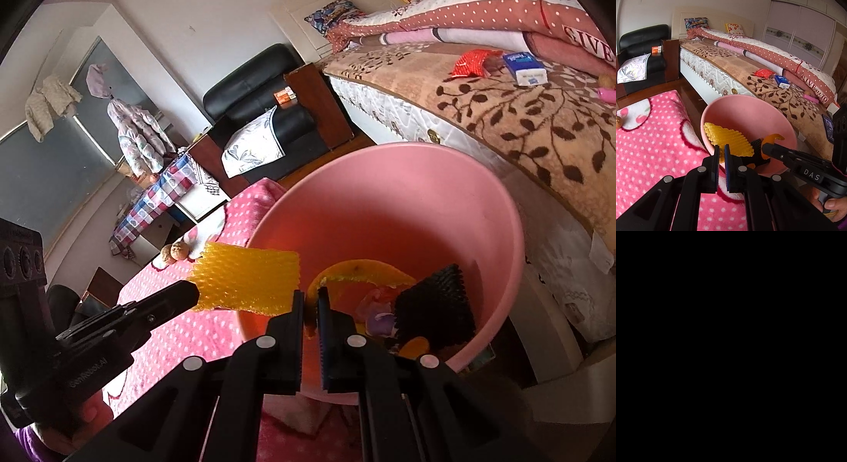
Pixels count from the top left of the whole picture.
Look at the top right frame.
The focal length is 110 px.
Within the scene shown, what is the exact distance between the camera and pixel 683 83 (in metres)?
1.21

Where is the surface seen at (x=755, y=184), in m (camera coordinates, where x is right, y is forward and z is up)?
(0.017, 0.061, -0.045)

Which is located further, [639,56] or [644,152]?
[639,56]

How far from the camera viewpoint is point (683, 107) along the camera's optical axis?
0.934 ft

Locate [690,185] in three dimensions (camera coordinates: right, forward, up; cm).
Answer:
(-2.6, 5.6, -4.5)

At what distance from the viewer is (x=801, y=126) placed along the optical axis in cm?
33.3

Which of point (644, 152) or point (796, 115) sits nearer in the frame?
point (644, 152)

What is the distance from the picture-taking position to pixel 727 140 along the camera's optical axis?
5.85 inches

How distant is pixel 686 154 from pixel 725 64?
53.0cm

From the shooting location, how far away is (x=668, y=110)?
235mm

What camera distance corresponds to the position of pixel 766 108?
0.31 m

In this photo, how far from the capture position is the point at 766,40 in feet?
7.72

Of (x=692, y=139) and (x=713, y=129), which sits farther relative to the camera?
(x=692, y=139)

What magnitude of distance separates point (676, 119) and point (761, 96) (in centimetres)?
33.6

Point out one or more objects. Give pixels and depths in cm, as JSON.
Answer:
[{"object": "single pink bin", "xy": [746, 107], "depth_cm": 31.7}, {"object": "pink polka-dot blanket", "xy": [634, 156], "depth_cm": 13.9}]

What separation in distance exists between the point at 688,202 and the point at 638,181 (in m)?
0.17

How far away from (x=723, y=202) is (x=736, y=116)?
23.8 cm

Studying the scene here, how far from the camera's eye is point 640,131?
0.18m
